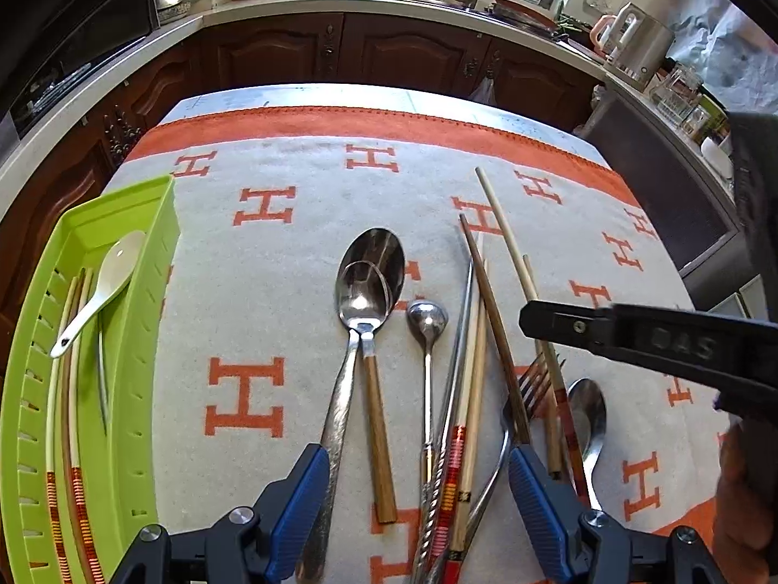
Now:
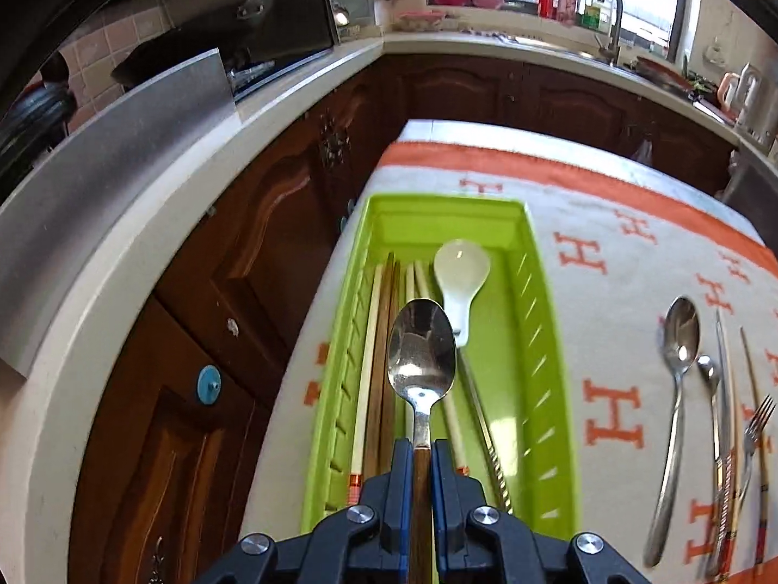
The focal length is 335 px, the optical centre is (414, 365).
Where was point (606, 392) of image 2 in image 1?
[238, 370]
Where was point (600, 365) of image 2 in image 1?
[241, 336]
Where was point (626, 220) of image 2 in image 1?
[360, 152]
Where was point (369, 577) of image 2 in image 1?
on the gripper
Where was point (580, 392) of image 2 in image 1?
[203, 374]
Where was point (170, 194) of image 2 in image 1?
out of view
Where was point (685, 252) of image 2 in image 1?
[445, 175]
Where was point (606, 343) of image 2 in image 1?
[254, 308]
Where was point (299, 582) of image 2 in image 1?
on the gripper
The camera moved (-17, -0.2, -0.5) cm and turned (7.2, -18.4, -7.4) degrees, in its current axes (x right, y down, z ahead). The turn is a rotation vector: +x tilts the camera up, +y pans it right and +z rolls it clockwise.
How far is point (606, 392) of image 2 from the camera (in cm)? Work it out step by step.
In image 1: (238, 370)
Lens distortion: too large to triangulate
Estimated depth ≈ 19.6 cm
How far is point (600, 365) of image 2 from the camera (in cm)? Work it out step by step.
In image 1: (241, 336)
Lens distortion: too large to triangulate
Estimated depth ≈ 20.6 cm
